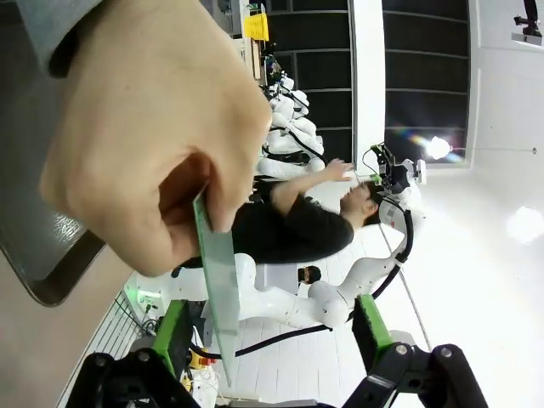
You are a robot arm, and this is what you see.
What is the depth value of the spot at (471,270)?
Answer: 3.50m
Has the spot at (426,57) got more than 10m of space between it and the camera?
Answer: no
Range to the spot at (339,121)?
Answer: 6.18m
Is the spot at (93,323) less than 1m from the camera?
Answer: yes
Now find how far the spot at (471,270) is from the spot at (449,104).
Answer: 3.91m
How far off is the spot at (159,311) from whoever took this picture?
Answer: 0.98m
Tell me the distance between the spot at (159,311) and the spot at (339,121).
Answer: 5.90m
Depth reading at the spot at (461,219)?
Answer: 4.48m
